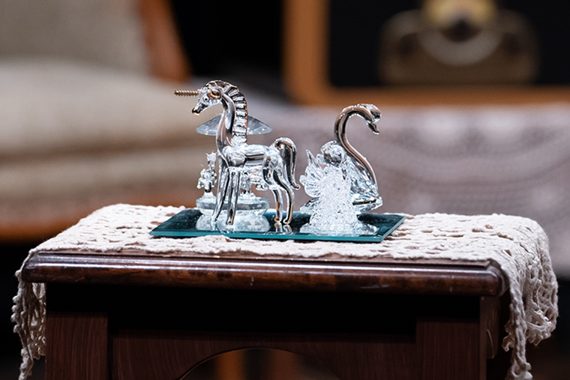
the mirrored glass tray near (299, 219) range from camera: 1.027 m
